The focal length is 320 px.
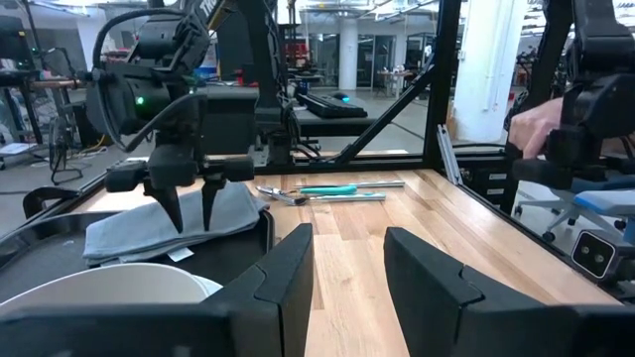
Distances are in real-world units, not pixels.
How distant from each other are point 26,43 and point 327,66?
3.141 meters

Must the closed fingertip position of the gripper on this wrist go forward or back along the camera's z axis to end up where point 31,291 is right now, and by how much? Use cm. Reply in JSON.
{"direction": "forward", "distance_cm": 14.5}

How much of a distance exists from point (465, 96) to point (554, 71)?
3.136 metres

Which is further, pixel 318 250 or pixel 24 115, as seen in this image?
pixel 24 115

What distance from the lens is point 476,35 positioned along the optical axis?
128.67 inches

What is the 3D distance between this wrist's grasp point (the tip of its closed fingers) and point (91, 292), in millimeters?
273

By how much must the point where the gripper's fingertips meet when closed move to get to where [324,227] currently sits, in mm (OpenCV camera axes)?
(-3, 53, 391)

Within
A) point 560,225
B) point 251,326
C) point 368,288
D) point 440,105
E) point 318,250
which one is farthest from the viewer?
point 560,225

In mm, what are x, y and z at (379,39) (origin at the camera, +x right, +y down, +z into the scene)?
(791, -1899, 4267)

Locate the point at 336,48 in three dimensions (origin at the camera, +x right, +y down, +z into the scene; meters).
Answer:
(0.222, -1.782, 4.277)

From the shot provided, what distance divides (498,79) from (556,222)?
1960mm

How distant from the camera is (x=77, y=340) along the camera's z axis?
0.036 metres

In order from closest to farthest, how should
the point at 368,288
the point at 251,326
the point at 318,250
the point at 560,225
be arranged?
the point at 251,326 < the point at 368,288 < the point at 318,250 < the point at 560,225

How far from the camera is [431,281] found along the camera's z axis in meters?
0.070

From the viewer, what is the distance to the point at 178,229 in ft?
1.409

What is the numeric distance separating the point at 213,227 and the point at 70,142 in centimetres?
344.6

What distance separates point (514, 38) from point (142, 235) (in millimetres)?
3804

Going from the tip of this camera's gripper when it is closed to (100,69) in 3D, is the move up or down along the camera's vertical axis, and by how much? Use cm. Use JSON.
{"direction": "up", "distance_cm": 12.9}

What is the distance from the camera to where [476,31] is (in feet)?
10.698

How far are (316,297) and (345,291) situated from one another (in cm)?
3.5

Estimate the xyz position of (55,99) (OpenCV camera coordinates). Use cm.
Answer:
(-268.9, -83.0, 322.1)

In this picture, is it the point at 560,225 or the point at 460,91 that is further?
the point at 460,91

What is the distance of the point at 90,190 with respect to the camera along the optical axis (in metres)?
0.589

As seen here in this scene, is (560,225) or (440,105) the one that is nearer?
(440,105)

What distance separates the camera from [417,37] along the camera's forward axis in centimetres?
424.0

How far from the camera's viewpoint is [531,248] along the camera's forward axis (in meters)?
0.446

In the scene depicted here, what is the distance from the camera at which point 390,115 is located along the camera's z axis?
0.704 meters
